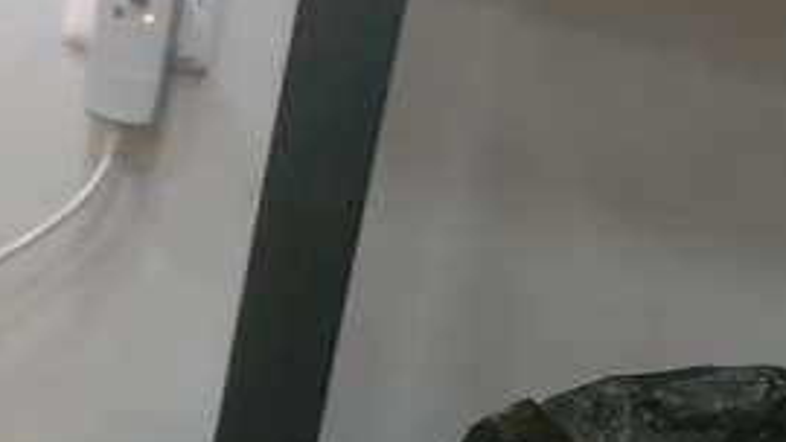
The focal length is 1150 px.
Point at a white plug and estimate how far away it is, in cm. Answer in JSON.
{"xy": [135, 7], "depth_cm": 63.8}
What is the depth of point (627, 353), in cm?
79.7
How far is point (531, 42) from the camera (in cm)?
71.4
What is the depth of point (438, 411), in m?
0.791
